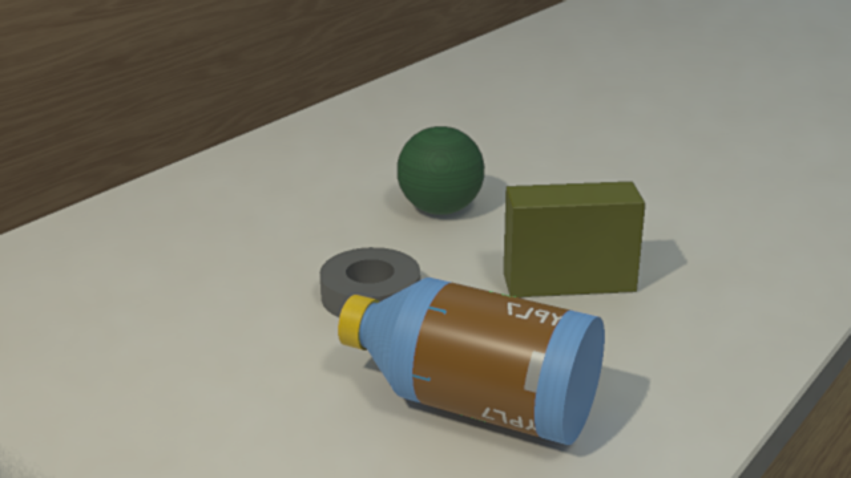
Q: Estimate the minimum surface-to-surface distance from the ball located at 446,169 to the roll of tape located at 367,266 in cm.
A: about 7.1 cm
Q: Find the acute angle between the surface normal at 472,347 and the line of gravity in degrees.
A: about 50 deg
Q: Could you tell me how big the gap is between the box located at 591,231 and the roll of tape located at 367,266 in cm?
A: about 5.8 cm
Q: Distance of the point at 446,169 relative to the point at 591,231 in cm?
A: about 13.4 cm
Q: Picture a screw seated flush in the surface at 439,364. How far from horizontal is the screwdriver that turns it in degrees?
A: about 18 deg
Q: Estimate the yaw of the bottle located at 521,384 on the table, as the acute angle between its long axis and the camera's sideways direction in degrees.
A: about 26 deg
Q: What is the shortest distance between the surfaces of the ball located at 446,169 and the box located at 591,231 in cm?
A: about 7.4 cm
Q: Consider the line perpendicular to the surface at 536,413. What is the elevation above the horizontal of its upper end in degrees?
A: about 4 deg
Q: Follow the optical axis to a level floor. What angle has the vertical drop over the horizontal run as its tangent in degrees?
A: about 28 deg
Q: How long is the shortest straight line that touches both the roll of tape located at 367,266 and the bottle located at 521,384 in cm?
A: about 4.0 cm
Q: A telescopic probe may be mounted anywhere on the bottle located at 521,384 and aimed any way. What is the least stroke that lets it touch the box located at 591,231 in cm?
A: about 8.0 cm
